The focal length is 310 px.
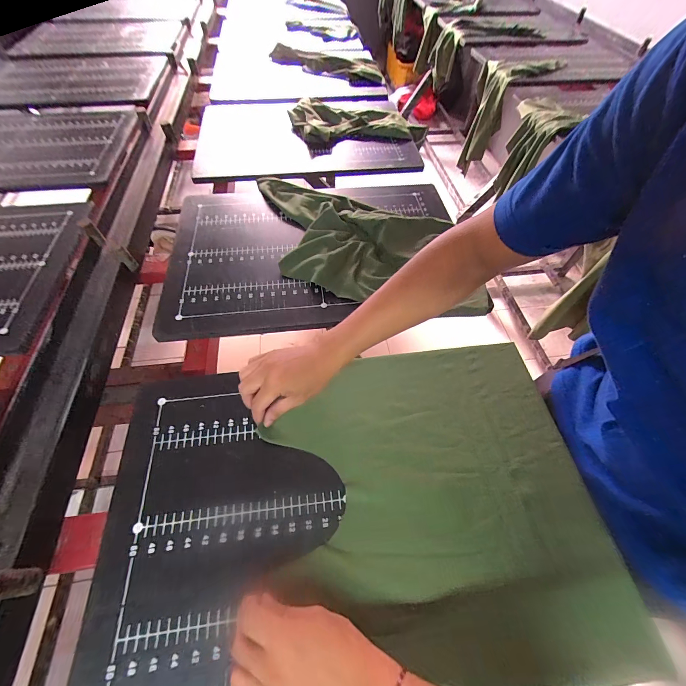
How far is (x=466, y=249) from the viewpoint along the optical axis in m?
0.375

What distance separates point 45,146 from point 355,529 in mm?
1181

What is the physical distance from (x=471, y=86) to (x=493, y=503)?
8.757 ft

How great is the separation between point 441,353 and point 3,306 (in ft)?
2.392

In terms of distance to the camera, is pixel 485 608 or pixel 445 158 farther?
pixel 445 158

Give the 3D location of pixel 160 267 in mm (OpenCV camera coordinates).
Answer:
(-363, -149, 627)

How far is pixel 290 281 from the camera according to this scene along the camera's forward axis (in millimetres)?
585

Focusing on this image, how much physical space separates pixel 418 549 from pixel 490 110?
1.429 meters

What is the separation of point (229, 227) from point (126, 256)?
20.0cm

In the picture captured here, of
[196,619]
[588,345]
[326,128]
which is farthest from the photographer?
[326,128]

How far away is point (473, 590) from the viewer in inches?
13.78

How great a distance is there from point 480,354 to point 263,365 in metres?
0.343

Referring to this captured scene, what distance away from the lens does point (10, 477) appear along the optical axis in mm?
391

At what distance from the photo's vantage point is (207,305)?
0.553 m

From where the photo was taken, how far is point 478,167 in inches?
80.78

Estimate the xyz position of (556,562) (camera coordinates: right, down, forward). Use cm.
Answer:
(24.7, 25.4, 36.4)

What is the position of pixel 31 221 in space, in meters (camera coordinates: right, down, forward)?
(-0.646, -0.251, 0.652)

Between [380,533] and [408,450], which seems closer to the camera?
[380,533]

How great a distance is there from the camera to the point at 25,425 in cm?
42.5

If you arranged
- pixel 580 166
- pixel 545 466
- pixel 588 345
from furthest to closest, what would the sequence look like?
1. pixel 588 345
2. pixel 545 466
3. pixel 580 166

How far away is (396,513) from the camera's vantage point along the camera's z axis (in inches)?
15.40

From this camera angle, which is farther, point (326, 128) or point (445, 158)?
point (445, 158)

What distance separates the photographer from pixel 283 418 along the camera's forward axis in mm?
441
